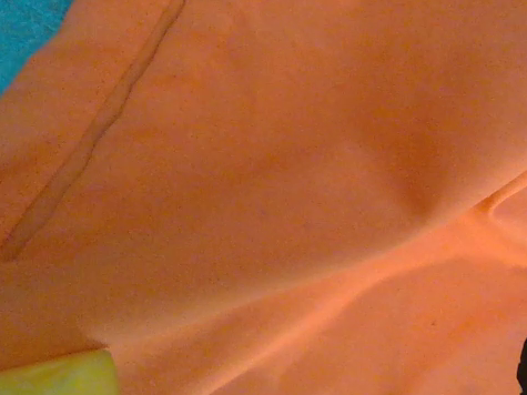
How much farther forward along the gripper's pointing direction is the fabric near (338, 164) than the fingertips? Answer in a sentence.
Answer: The remaining forward travel before the fingers are even with the fabric near (338, 164) is 3.0 in.
